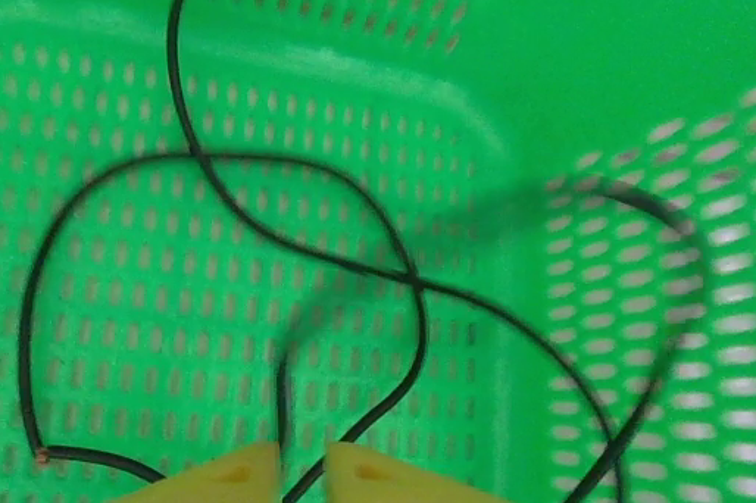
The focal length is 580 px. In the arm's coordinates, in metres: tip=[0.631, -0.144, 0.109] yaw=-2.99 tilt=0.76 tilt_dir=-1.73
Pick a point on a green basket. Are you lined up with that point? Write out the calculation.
Green basket: pixel (459, 53)
Where the gripper would land if lowered vertically: (230, 449)
Offset right in the picture ~ 0.070 m
Offset up in the picture ~ 0.124 m
Picture right, in the arm's axes = (cos(yaw), sin(yaw)) = (cos(-2.99), sin(-2.99)) = (-0.989, -0.151)
Picture up, in the arm's axes = (-sin(yaw), cos(yaw)) = (0.151, -0.989)
Move = offset right * picture right + offset up * picture up = 0.070 * (-0.989, -0.151) + 0.124 * (0.151, -0.989) = (-0.051, -0.133) m
Target = tip + move = (0.631, -0.144) + (-0.051, -0.133) = (0.580, -0.277) m
Length of the move = sqrt((-0.051)**2 + (-0.133)**2) = 0.142 m
Lined up (within 0.02 m)? 0.142 >= 0.02, so no
